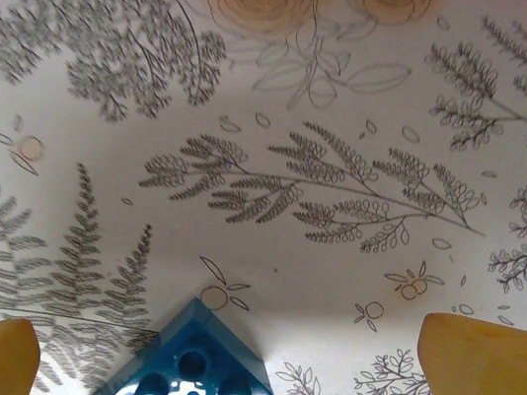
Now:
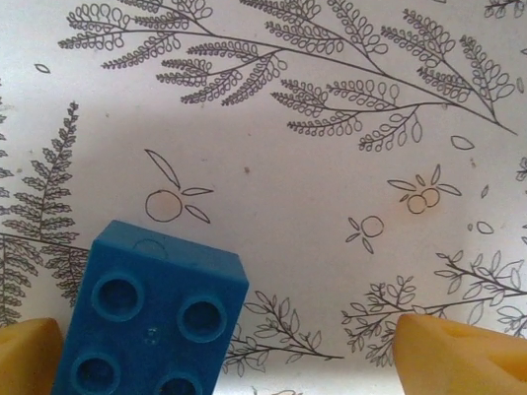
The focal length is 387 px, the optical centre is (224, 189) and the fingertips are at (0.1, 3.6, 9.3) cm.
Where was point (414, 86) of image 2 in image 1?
[401, 202]
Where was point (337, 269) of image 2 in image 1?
[348, 344]
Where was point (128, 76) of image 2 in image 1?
[187, 204]
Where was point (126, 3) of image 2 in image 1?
[186, 154]
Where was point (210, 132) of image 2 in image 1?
[248, 243]
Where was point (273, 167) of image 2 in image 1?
[295, 267]
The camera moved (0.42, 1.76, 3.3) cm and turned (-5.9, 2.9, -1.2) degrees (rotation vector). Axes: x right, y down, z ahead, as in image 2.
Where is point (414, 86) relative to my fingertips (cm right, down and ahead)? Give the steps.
Same point in image 1: (401, 202)
Lens distortion: small
Without the rotation = (401, 202) rotated by (5.9, -2.9, 1.2) degrees = (378, 166)
Disparity in y = 166 − 86 = 80 px
Pixels from centre = 166 − 189 = -23 px
Depth = (focal length × move down − pixels from centre × move ahead) ÷ disparity = (387 × 1.76 − (-23) × 3.3) ÷ 80 = (681.12 − (-75.9)) ÷ 80 = 757.02 ÷ 80 = 9.5 cm
Right of the camera = (x − centre x) × depth ÷ focal length = (414 − 224) × 9.5 ÷ 387 = 4.7 cm
Down from the camera = (y − centre y) × depth ÷ focal length = (86 − 189) × 9.5 ÷ 387 = -2.5 cm
Offset = (right, down, depth) − fingertips = (4.7, -2.5, 9.5) − (0.1, 3.6, 9.3) = (4.6, -6.1, 0.2) cm
Between the fingers? no
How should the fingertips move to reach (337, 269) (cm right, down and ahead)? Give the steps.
Same point in image 1: (348, 344)
Lens distortion: small
Without the rotation = (348, 344) rotated by (5.9, -2.9, 1.2) degrees = (320, 300)
Disparity in y = 300 − 269 = 31 px
Pixels from centre = 300 − 189 = 111 px
Depth = (focal length × move down − pixels from centre × move ahead) ÷ disparity = (387 × 1.76 − 111 × 3.3) ÷ 31 = (681.12 − 366.3) ÷ 31 = 314.82 ÷ 31 = 10.2 cm
Right of the camera = (x − centre x) × depth ÷ focal length = (337 − 224) × 10.2 ÷ 387 = 3.0 cm
Down from the camera = (y − centre y) × depth ÷ focal length = (269 − 189) × 10.2 ÷ 387 = 2.1 cm
Offset = (right, down, depth) − fingertips = (3.0, 2.1, 10.2) − (0.1, 3.6, 9.3) = (2.9, -1.5, 0.9) cm
Between the fingers? maybe
